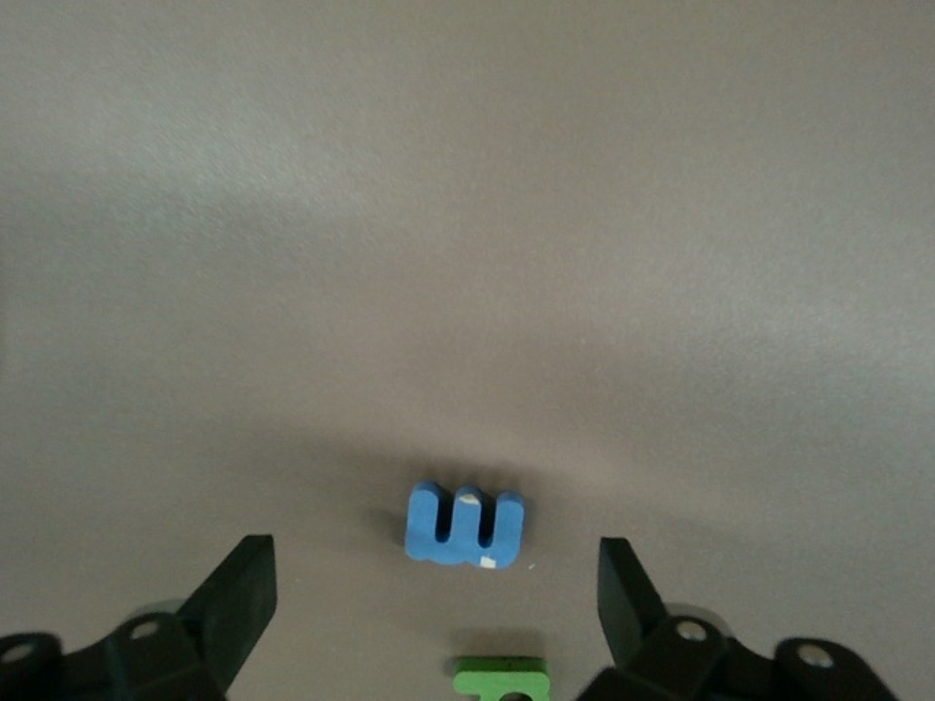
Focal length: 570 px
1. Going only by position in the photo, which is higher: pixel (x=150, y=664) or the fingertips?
In the photo, the fingertips appear higher than pixel (x=150, y=664).
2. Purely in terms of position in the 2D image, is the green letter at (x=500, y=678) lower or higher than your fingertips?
In the 2D image, the green letter at (x=500, y=678) appears lower than the fingertips.
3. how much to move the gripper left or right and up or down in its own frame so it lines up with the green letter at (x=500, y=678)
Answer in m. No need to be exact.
Shift 0.02m to the right and 0.05m down.
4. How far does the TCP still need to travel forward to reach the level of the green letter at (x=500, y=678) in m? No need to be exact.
0.02m.
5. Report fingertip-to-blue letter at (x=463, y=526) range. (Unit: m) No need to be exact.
About 0.02m straight-line.
